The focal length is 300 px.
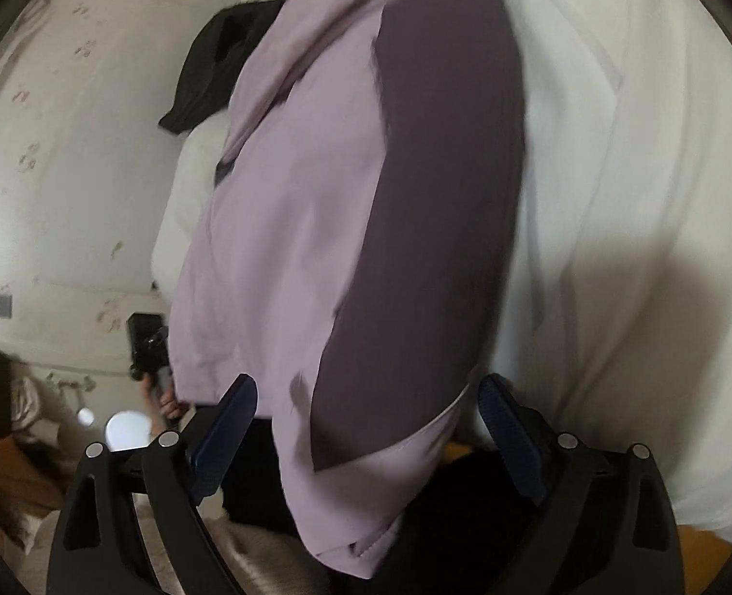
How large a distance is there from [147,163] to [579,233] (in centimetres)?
128.3

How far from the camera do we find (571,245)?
94 mm

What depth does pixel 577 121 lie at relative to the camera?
0.084 meters

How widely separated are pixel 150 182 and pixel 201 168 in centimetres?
42.1

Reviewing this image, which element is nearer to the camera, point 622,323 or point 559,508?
point 559,508

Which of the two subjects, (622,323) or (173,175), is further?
(173,175)

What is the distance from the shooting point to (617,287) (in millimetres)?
80

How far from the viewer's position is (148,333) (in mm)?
520

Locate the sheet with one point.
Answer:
(633, 223)

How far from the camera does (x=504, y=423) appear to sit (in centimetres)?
9.0

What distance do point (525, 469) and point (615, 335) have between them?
0.061 metres

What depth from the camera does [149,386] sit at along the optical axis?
0.494 meters

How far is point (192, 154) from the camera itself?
70.3 cm

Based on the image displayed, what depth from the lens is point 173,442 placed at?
0.067m

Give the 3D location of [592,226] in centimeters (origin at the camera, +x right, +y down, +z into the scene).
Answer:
(8.4, -2.7, 8.6)

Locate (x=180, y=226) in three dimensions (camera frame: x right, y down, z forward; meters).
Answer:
(-0.512, -0.196, 0.693)

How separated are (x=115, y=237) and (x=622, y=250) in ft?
4.172
